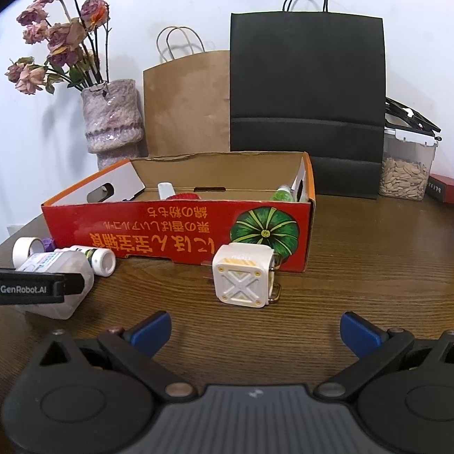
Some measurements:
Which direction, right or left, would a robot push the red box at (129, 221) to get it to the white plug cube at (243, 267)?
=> Right
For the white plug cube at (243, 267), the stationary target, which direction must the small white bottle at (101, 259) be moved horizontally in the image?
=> Right
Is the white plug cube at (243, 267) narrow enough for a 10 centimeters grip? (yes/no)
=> Yes
